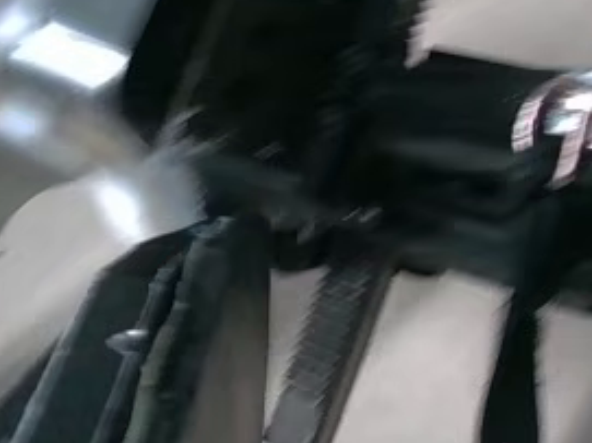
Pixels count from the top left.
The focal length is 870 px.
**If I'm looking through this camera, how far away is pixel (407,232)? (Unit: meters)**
0.137 m.

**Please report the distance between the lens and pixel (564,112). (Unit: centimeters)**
10.8 cm.

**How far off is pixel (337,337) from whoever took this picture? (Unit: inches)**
5.8 in.

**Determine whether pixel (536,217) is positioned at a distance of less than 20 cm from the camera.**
Yes.

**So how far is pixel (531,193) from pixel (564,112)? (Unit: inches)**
0.5 in.

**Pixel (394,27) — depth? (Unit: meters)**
0.141 m.

